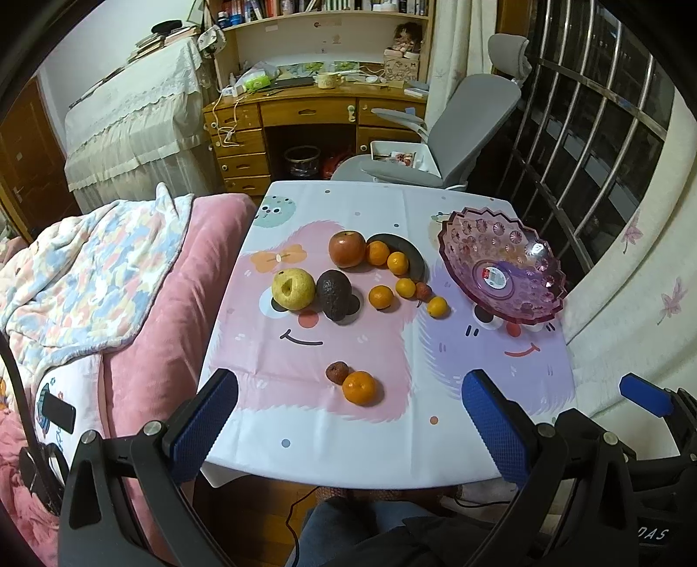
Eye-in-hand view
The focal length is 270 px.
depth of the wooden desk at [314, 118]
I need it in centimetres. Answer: approximately 110.7 cm
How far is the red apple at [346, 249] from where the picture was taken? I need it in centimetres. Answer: approximately 45.1 cm
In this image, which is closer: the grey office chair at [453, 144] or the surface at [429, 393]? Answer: the surface at [429, 393]
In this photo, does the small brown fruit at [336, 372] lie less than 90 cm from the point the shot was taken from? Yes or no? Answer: yes
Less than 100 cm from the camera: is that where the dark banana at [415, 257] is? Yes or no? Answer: yes
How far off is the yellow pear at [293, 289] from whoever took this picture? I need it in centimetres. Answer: approximately 40.9 cm
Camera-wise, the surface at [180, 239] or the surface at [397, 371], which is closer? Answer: the surface at [397, 371]
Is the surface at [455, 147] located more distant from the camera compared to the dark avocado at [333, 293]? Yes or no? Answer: yes
